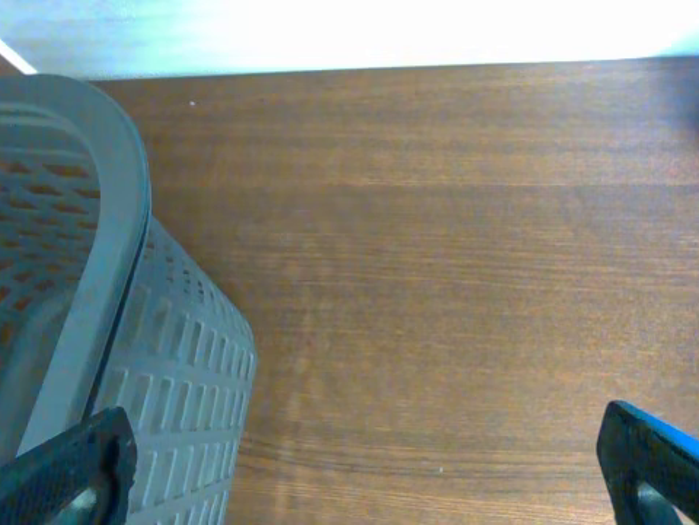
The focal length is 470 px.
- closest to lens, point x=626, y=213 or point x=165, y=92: point x=626, y=213
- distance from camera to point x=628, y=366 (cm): 38
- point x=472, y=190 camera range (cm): 47
